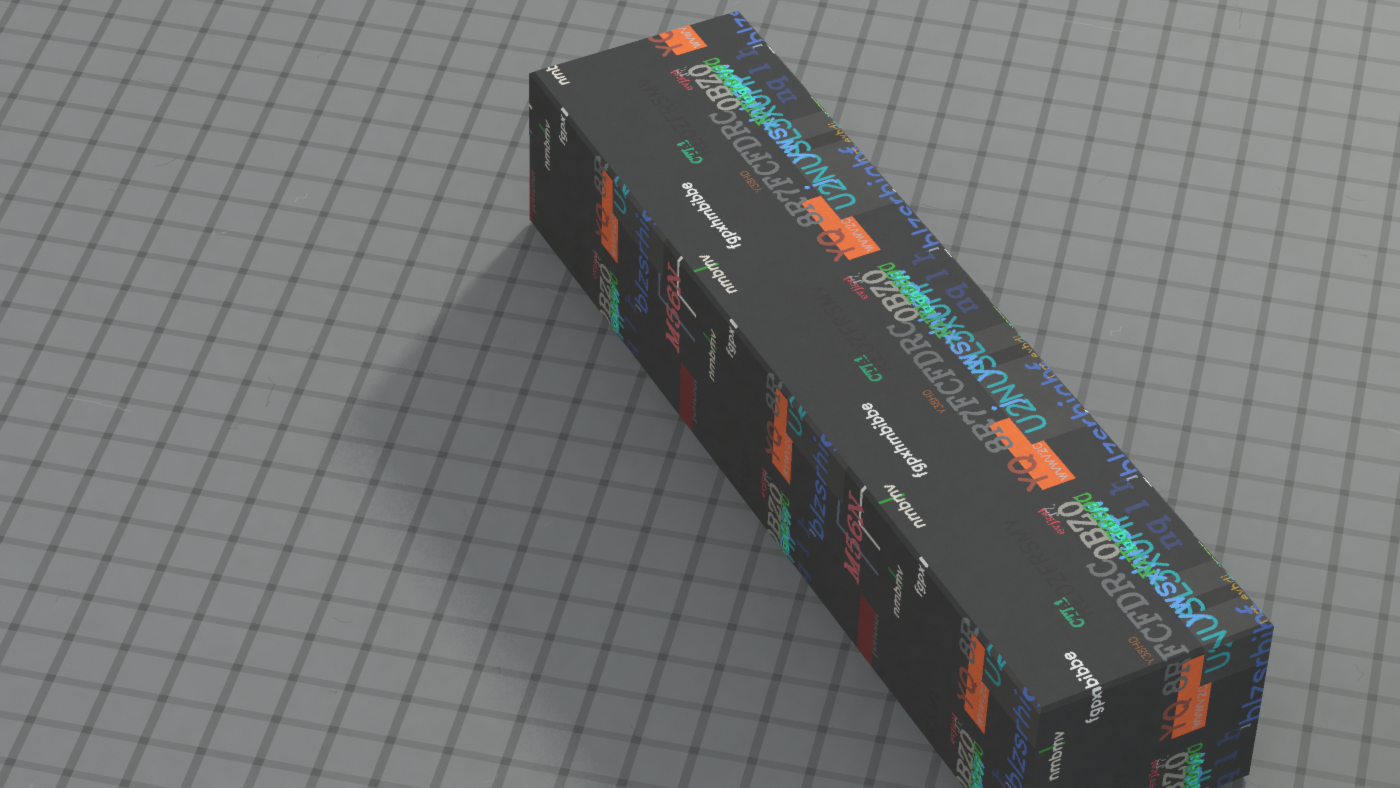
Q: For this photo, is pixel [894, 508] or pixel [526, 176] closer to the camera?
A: pixel [894, 508]
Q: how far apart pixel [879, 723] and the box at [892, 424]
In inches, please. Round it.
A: 2
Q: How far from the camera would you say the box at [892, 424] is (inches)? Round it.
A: 30
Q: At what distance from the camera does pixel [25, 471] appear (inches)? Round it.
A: 32
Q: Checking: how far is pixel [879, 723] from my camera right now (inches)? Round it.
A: 30
